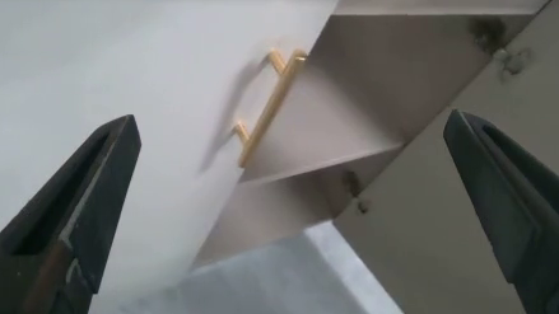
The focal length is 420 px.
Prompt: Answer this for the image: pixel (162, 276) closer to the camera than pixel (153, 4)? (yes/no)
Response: No.

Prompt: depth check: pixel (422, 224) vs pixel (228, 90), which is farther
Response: pixel (422, 224)

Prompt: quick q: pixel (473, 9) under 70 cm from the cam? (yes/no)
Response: Yes.

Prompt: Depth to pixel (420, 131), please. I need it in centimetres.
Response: 74.8

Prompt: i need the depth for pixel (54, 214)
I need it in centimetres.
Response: 8.9

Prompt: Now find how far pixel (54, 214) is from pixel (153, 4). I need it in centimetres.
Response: 17.2

